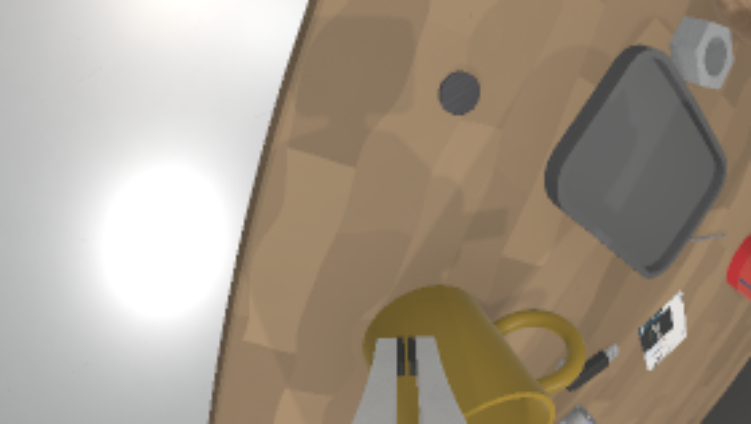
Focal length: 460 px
(1) I want to know how far the mug at (476, 371) is from the camera. Answer in a sentence.
Solution: The image puts the mug at (476, 371) at a depth of 18.7cm.
(2) what's the in-plane offset to the tray at (639, 162) from the tool tip's line
Answer in a sentence.
Solution: Relative to where the gripper currently aims, the tray at (639, 162) lies 14.2cm right and 5.3cm up.
(3) Tell me whether the jaws would still fall short of the nut at (693, 52) once pushed 20cm along their axis. Write 1 for yes and 0 for no.
Solution: 0
(4) How far do the fingertips need to slide left or right to match up with the plug at (594, 366)? Answer in a sentence.
Solution: Taken left-right from the claw, the plug at (594, 366) is located 15.1cm right.
